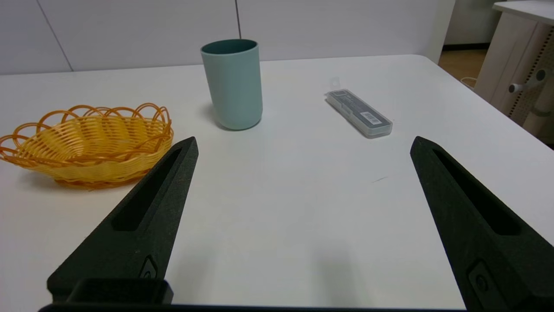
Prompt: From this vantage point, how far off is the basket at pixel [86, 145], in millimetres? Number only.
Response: 352

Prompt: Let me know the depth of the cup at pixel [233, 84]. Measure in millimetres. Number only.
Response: 343

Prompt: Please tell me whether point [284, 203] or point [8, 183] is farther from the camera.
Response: point [8, 183]

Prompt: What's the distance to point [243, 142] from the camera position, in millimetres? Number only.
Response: 368

